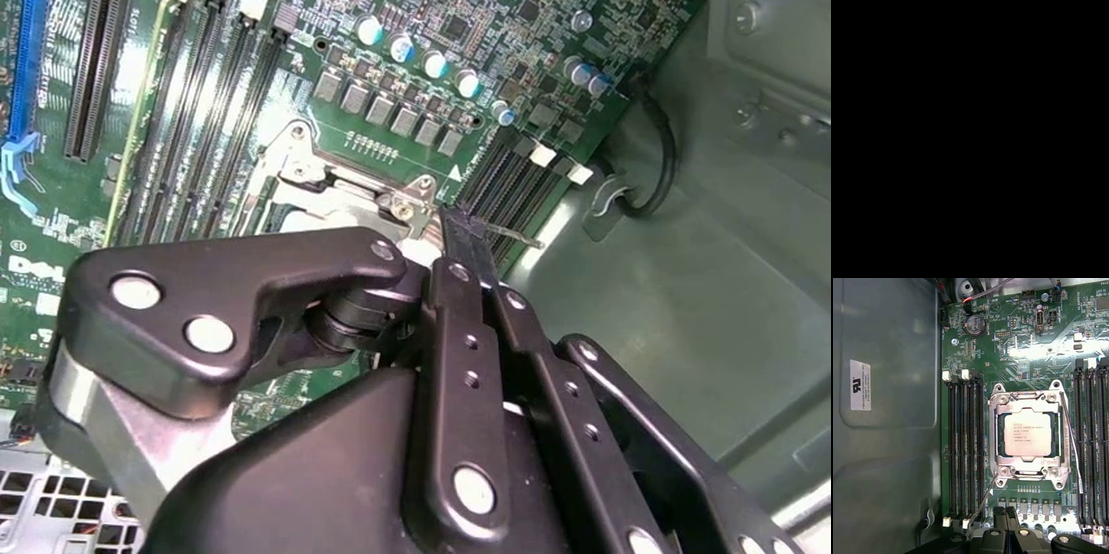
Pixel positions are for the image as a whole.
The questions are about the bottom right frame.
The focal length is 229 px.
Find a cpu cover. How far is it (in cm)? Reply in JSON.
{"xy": [1027, 396], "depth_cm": 21.6}
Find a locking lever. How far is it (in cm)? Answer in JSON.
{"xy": [980, 504], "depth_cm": 22.6}
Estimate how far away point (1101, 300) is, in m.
0.210
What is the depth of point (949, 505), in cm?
23.1
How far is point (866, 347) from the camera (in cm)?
14.5
